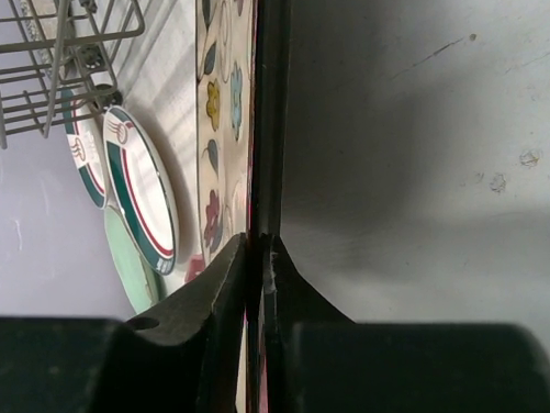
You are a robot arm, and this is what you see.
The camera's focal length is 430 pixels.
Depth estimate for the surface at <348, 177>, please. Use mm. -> 230 millimeters
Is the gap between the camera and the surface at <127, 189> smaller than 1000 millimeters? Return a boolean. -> true
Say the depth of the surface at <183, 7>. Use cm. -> 32 centimeters
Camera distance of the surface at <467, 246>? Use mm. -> 182 millimeters
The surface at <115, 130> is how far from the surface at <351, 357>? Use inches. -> 21 inches
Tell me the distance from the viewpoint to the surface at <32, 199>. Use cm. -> 78 centimeters
